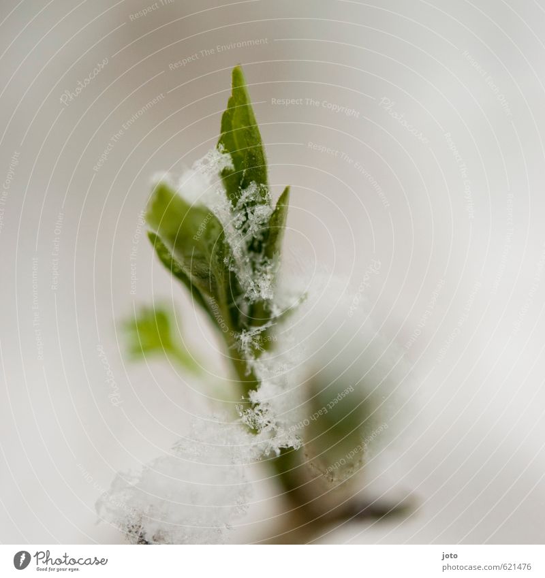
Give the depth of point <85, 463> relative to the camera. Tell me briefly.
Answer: From the viewpoint of this photo, point <85, 463> is 5.4 centimeters away.
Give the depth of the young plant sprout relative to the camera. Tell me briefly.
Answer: From the viewpoint of this photo, the young plant sprout is 5.3 centimeters away.
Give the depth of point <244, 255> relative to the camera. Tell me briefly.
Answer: From the viewpoint of this photo, point <244, 255> is 5.2 centimeters away.
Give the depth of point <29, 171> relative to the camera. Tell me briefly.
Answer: From the viewpoint of this photo, point <29, 171> is 5.5 centimeters away.
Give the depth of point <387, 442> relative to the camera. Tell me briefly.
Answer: From the viewpoint of this photo, point <387, 442> is 5.4 centimeters away.
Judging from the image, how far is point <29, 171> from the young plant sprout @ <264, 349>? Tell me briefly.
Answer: Straight-line distance, point <29, 171> to the young plant sprout @ <264, 349>: 2.7 centimeters.
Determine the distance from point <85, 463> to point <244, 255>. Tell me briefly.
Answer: The distance of point <85, 463> from point <244, 255> is about 2.3 centimeters.
